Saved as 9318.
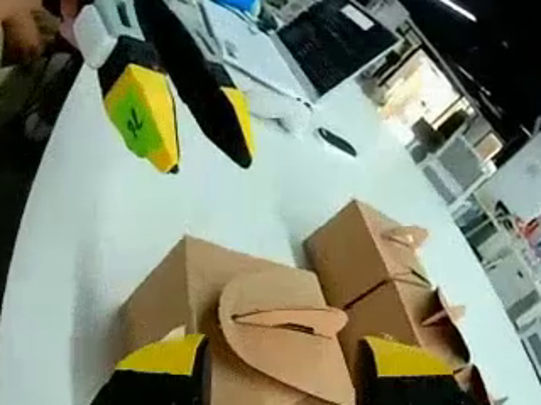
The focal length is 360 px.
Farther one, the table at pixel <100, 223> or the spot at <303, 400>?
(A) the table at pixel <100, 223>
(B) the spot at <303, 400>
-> A
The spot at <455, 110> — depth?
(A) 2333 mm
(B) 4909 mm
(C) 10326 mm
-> B
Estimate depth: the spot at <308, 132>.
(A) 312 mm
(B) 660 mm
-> B
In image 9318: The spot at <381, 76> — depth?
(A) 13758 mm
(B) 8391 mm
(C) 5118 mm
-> C
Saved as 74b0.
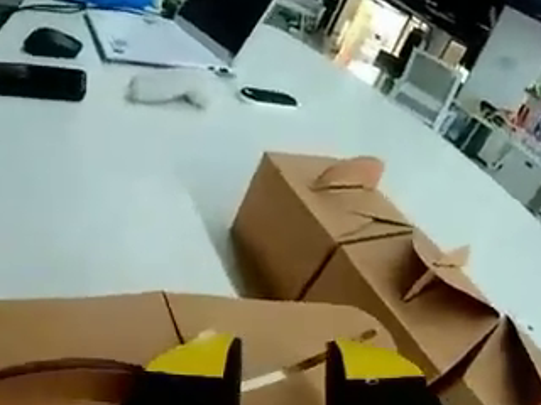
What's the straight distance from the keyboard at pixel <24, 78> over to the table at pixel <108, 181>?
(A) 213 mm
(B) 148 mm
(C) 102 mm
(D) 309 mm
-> A
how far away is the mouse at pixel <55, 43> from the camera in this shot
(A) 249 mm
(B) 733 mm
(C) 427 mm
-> C
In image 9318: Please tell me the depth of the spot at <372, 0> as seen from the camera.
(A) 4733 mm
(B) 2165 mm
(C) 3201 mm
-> A
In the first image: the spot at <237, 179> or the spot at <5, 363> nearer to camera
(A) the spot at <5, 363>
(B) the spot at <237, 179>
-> A
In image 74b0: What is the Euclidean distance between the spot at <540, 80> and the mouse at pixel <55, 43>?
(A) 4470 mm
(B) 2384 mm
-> A
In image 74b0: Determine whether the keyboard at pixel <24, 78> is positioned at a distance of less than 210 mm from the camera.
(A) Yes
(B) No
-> B
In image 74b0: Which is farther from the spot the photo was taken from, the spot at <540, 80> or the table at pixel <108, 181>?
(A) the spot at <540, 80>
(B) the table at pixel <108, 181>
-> A
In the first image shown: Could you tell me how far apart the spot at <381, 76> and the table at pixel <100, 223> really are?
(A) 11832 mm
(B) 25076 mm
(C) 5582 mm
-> C
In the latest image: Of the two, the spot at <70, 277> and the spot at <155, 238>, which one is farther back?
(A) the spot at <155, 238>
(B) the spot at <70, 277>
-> A
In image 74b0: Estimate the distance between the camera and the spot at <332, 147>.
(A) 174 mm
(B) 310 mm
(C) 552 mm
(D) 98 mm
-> C
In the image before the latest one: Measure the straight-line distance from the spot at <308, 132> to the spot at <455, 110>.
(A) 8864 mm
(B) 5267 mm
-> B
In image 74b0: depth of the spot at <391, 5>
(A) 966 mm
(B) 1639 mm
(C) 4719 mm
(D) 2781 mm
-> C
